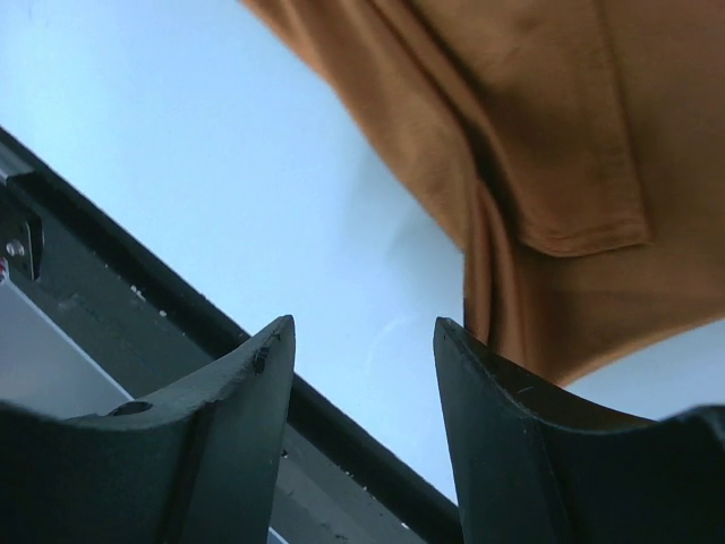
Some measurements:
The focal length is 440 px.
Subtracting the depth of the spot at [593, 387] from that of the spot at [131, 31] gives 4.9 centimeters.
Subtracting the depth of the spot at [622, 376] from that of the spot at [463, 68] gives -2.3 centimeters.
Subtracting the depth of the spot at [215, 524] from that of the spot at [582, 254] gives 7.0 centimeters.
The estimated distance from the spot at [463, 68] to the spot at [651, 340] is 10.9 centimeters.
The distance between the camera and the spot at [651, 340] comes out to 14.5 centimeters.
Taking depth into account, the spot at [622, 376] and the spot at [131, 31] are 27.7 centimeters apart.
